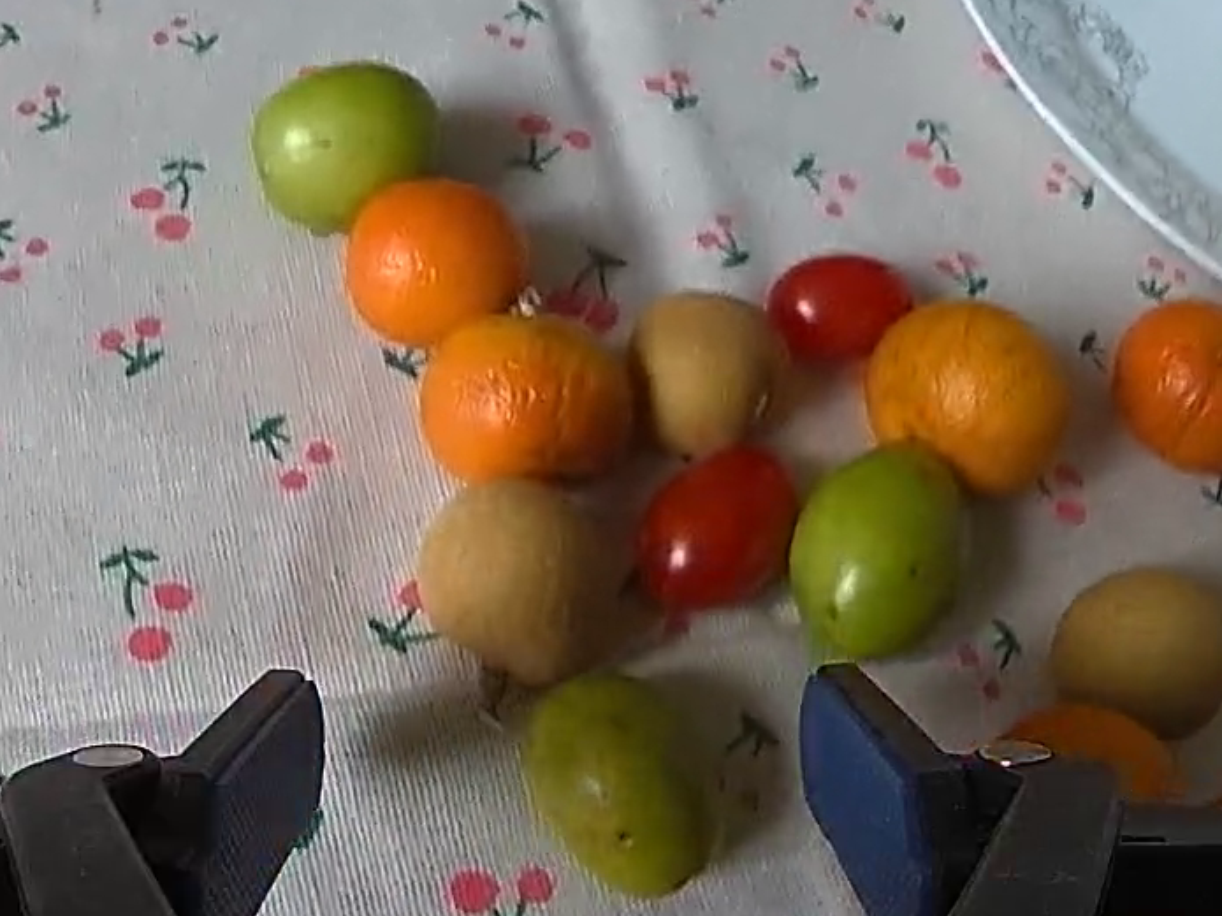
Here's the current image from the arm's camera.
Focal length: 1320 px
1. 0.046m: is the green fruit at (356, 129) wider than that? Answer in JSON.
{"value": false}
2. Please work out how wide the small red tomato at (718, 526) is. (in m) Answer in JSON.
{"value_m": 0.023}
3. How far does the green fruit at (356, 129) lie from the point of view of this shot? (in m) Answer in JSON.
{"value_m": 0.209}
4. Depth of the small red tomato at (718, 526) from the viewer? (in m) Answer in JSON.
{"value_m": 0.187}
